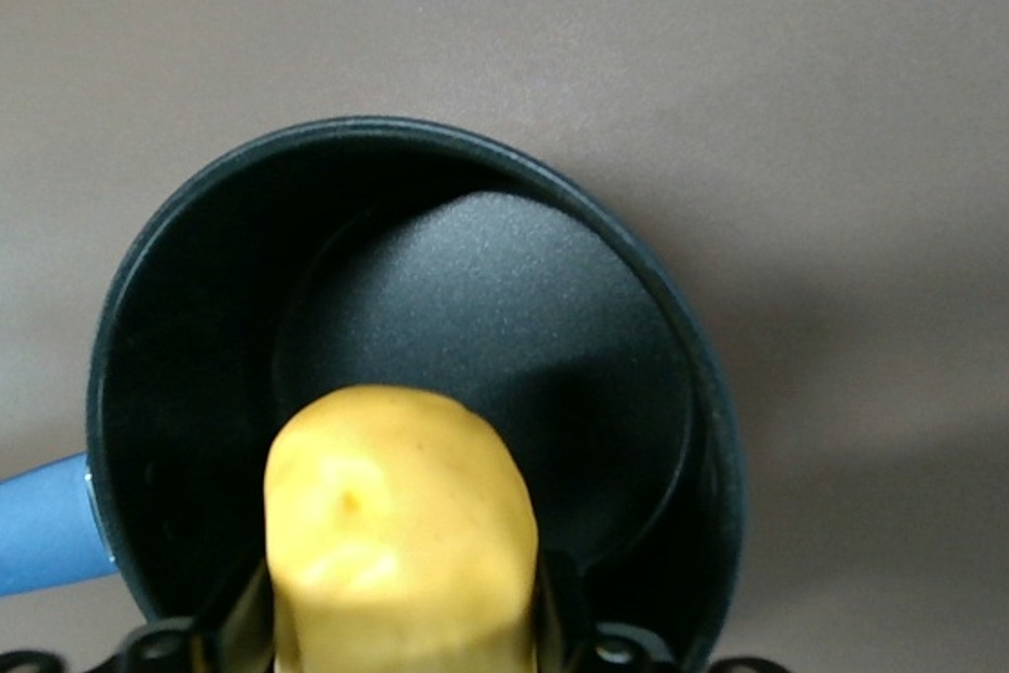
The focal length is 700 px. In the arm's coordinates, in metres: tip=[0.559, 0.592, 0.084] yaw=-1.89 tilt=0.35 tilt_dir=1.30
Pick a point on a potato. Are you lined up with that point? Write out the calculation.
Potato: pixel (400, 568)
Going straight down, the gripper lands at: (410, 583)
Gap right in the image ≈ 0.010 m
Gap up in the image ≈ 0.018 m
Image right, in the arm's axes = (cos(yaw), sin(yaw)) = (cos(-1.89), sin(-1.89)) = (-0.314, -0.949)
Image up, in the arm's axes = (-sin(yaw), cos(yaw)) = (0.949, -0.314)
Move = gap right · image right + gap up · image up = 0.010 · (-0.314, -0.949) + 0.018 · (0.949, -0.314) = (0.014, -0.015) m
Target = tip + move = (0.559, 0.592) + (0.014, -0.015) = (0.573, 0.577) m
Length of the move = √(0.014² + (-0.015)²) = 0.021 m
Lined up (within 0.02 m)? 0.021 ≥ 0.02, so no
